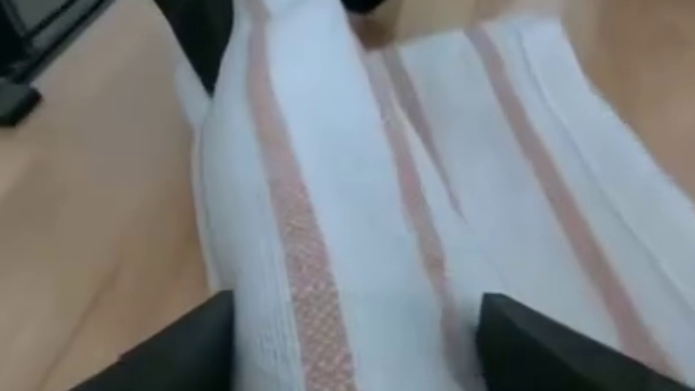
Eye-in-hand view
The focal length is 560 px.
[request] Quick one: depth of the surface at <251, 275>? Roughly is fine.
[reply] about 10 centimetres
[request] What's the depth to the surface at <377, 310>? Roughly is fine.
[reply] about 10 centimetres
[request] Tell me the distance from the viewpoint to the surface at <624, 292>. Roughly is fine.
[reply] about 15 centimetres
